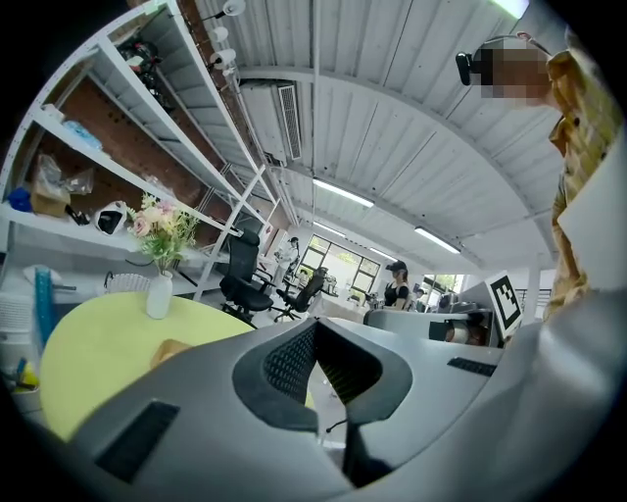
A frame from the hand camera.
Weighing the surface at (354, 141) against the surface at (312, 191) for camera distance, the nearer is the surface at (354, 141).
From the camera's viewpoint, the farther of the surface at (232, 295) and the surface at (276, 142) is the surface at (276, 142).
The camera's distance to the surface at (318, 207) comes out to 496 cm.
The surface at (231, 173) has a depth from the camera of 222 cm.
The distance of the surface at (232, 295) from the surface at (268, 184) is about 317 cm.
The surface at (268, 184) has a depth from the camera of 368 cm.
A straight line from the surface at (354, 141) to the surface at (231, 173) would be 211 cm long.
